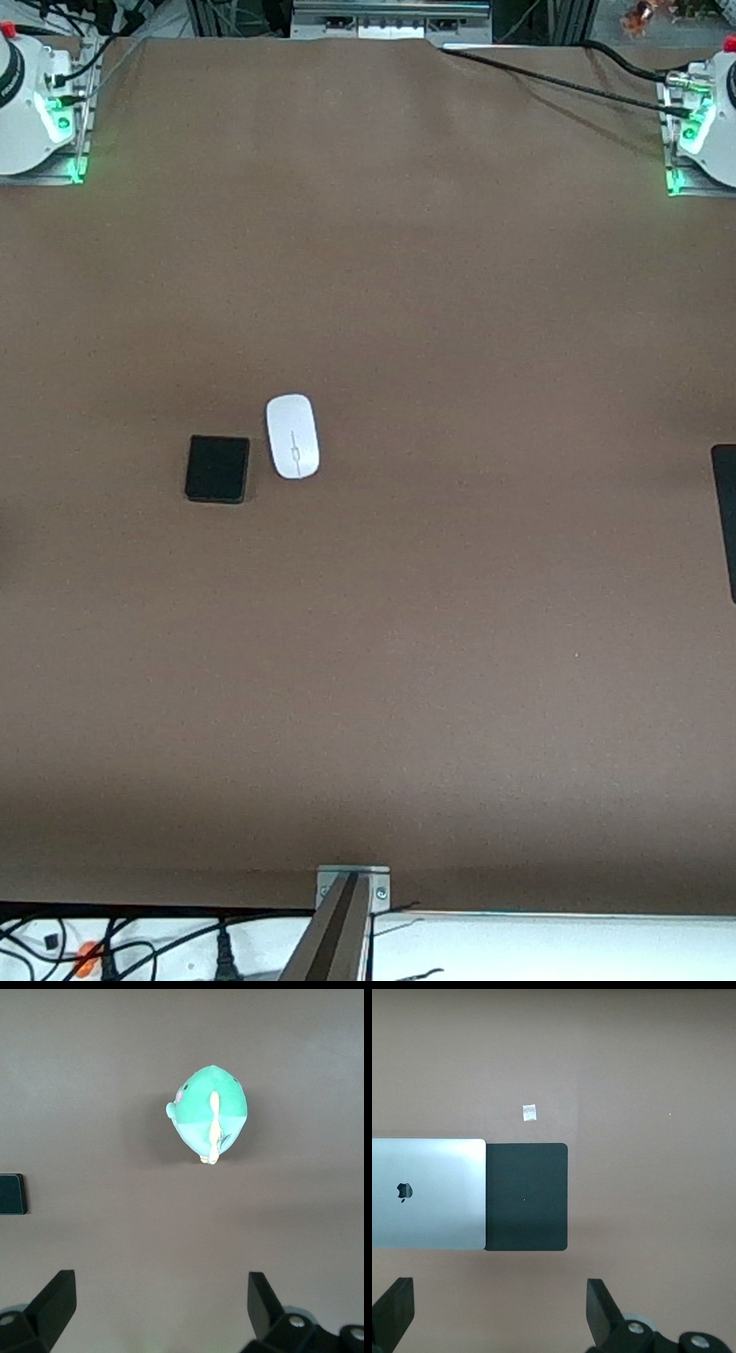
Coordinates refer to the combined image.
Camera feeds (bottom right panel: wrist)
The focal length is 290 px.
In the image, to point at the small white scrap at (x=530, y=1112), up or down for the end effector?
up
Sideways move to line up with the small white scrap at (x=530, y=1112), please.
right by 3.1 centimetres
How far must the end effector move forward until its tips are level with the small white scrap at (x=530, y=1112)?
40.0 centimetres
